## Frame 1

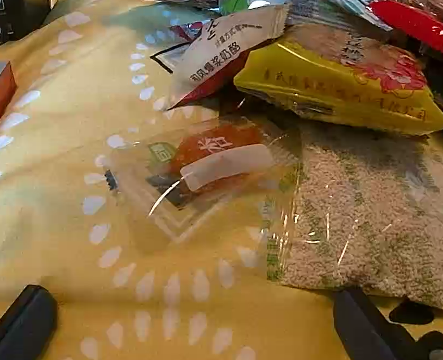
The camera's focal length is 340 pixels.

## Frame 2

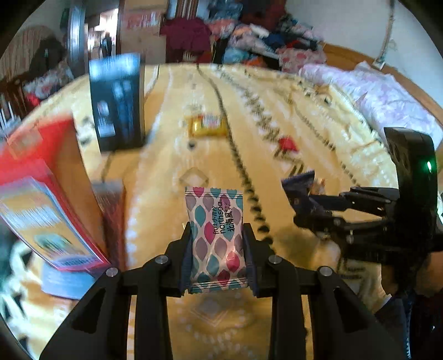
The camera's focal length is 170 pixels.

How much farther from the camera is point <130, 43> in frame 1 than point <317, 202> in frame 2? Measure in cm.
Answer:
3.6 cm.
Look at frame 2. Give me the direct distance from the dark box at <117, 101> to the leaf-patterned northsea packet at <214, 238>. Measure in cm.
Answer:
28.0 cm.
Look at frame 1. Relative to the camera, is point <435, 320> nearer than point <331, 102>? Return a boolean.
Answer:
True
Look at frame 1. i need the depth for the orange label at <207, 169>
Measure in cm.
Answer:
12.9 cm.
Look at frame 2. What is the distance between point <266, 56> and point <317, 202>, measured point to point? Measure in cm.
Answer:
151.7 cm.
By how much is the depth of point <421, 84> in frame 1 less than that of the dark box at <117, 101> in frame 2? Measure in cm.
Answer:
12.1 cm.
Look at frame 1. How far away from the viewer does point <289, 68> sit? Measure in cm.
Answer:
12.3 cm.
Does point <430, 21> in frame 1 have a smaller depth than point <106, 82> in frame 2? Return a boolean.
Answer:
True
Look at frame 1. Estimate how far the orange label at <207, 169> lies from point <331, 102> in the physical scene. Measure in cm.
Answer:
5.5 cm.
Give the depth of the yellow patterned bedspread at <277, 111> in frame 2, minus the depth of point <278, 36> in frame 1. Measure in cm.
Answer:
42.5 cm.
